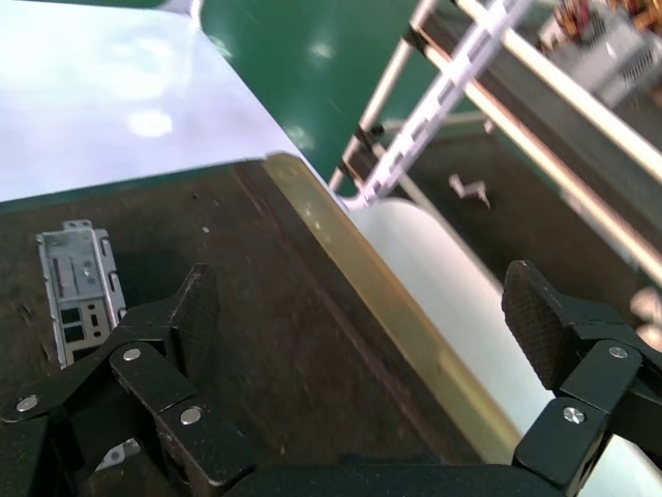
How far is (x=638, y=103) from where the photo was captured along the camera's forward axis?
1.027 metres

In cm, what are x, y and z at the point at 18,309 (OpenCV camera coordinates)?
(-17.3, 3.4, 24.8)

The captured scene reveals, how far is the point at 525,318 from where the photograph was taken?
141mm

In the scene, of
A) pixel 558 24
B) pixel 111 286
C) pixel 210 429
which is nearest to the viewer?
pixel 210 429

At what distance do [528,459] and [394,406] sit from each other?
24.5 centimetres

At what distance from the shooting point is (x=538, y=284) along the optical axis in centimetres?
13.7

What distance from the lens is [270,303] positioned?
311 mm

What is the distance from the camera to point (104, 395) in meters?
0.098

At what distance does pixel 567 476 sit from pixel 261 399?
0.222 metres

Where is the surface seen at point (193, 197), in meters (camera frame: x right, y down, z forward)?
(-0.103, -0.039, 0.341)

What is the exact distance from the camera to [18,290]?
0.832 feet

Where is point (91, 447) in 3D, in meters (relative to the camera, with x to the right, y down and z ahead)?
(-0.052, 0.043, 0.097)

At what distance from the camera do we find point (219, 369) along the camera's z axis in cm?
27.0

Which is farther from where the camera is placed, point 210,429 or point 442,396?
point 442,396

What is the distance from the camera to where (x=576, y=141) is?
2.492ft

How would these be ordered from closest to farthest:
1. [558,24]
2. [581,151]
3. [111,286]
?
[111,286] < [581,151] < [558,24]

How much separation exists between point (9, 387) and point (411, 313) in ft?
0.846

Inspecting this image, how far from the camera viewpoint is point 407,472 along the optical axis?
0.069 metres

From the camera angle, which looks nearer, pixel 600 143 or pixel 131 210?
pixel 131 210

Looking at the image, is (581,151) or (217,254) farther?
(581,151)

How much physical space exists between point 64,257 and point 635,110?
1.147 m

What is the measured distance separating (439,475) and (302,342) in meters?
0.239

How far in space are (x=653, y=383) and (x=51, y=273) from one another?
0.890 feet
